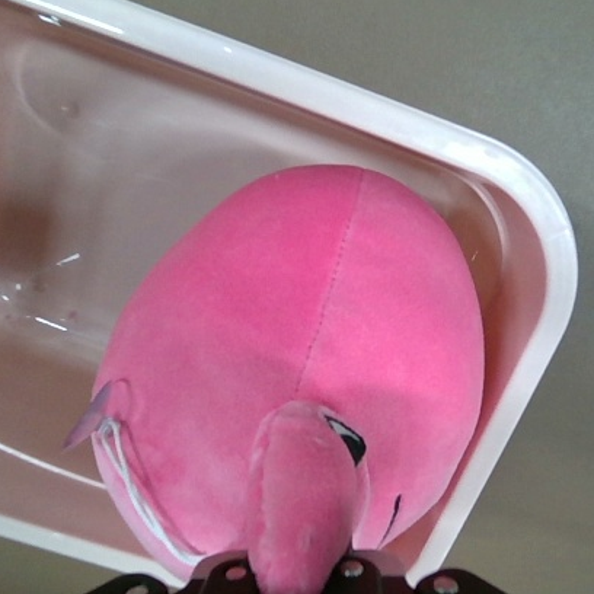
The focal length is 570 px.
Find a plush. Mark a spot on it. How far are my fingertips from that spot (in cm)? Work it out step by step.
Where the fingertips would meet: pixel (307, 524), depth ~ 16.4 cm
Plush: pixel (284, 412), depth ~ 15.2 cm
Ahead = object depth - fingertip depth = 15.2 - 16.4 = -1.2 cm
Right of the fingertips ~ -0.5 cm
Down from the fingertips ~ -3.5 cm
Total distance = sqrt(ahead**2 + right**2 + down**2) = sqrt((-1.2)**2 + (-0.5)**2 + (-3.5)**2) = 3.7 cm
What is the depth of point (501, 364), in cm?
23.9
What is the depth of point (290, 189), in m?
0.20
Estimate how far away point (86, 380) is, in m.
0.37
